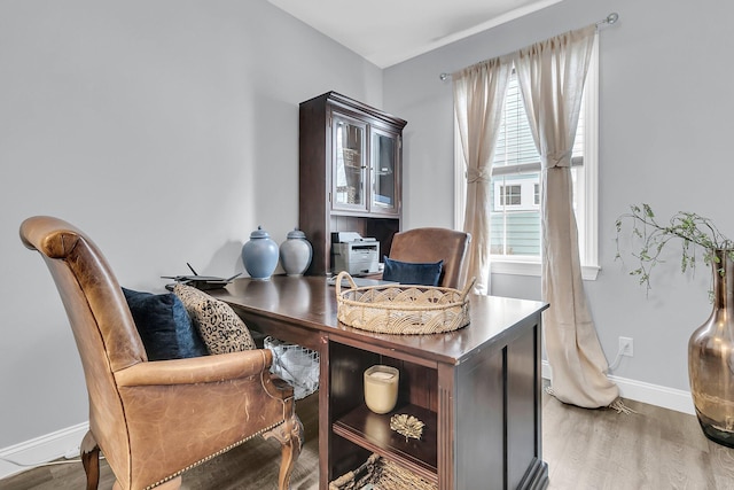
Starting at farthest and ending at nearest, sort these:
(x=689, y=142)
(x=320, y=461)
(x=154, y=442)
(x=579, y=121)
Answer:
1. (x=579, y=121)
2. (x=689, y=142)
3. (x=320, y=461)
4. (x=154, y=442)

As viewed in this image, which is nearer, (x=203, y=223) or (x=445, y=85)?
(x=203, y=223)

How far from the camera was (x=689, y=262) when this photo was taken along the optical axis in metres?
2.12

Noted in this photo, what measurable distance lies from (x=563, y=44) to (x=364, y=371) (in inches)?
99.6

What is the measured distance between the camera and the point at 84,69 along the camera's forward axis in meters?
1.81

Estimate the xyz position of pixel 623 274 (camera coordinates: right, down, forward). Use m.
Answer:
(1.66, 0.19, 2.34)

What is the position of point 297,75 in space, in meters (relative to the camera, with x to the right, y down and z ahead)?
(-0.54, -1.33, 2.82)

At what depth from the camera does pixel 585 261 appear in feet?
8.16

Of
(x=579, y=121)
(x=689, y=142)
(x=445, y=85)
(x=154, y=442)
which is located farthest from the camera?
(x=445, y=85)

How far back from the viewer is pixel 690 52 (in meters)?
2.11

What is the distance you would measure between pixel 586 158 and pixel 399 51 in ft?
6.17

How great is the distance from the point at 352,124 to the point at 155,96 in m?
1.36

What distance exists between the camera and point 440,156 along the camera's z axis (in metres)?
3.21

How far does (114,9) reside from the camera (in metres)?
1.90

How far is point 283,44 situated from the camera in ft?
8.92

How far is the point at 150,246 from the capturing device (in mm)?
2041

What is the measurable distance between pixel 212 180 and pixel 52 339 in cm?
117

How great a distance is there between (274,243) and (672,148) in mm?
2528

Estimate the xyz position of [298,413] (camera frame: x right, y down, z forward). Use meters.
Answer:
(-0.41, 1.01, 2.16)

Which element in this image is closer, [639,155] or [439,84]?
[639,155]

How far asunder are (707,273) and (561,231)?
78 centimetres

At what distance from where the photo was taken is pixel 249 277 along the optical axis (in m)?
2.49

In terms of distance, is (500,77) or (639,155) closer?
(639,155)
